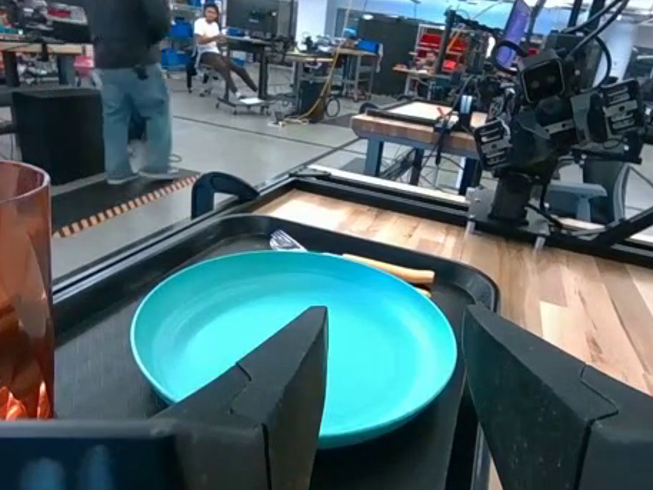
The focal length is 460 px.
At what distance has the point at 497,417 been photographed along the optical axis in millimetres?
84

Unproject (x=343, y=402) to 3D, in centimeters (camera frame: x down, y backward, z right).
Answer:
(11.4, -33.5, 1.3)

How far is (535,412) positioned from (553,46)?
0.615m

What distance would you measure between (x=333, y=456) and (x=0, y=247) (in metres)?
0.215

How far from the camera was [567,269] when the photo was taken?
0.622m

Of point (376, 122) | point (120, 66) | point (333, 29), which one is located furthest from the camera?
point (333, 29)

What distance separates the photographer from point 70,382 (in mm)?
335

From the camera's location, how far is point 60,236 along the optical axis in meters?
2.470

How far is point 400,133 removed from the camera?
5.701 ft

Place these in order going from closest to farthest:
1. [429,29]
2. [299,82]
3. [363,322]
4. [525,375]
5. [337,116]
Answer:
[525,375], [363,322], [429,29], [299,82], [337,116]

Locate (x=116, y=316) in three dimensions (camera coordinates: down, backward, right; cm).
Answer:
(6.2, -41.0, -18.0)

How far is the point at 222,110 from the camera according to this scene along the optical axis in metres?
6.100

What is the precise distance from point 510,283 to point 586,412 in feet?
1.767

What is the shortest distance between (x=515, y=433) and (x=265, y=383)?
1.75 inches

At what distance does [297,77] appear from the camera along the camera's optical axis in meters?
5.768

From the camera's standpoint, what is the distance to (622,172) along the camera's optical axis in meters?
1.766

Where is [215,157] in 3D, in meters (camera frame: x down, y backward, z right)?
(-0.753, -4.085, -0.956)

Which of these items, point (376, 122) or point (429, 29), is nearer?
point (376, 122)

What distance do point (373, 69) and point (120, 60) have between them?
312.7 centimetres

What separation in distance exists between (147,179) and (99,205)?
1.884 feet

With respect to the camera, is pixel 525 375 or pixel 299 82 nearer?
pixel 525 375

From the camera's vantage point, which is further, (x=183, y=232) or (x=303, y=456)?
(x=183, y=232)

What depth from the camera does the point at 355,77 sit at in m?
5.477
